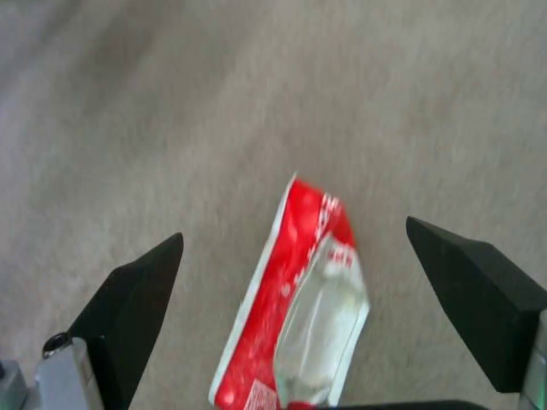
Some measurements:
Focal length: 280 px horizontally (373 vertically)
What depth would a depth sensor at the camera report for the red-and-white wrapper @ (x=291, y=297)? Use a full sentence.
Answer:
Along the camera's viewing axis, the red-and-white wrapper @ (x=291, y=297) is 0.223 metres out.
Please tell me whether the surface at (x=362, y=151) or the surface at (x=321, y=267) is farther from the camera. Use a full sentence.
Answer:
Measured from the camera, the farther of the surface at (x=362, y=151) and the surface at (x=321, y=267) is the surface at (x=362, y=151).
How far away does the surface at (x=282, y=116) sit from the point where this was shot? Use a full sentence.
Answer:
The surface at (x=282, y=116) sits 0.300 metres from the camera.
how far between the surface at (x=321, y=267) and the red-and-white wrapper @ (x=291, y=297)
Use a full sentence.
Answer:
The distance of the surface at (x=321, y=267) from the red-and-white wrapper @ (x=291, y=297) is about 0.030 metres.
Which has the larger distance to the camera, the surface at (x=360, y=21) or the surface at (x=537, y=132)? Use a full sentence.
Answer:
Measured from the camera, the farther of the surface at (x=360, y=21) and the surface at (x=537, y=132) is the surface at (x=360, y=21).
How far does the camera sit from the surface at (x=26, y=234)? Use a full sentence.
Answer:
From where the picture was taken, the surface at (x=26, y=234) is about 0.313 metres away.
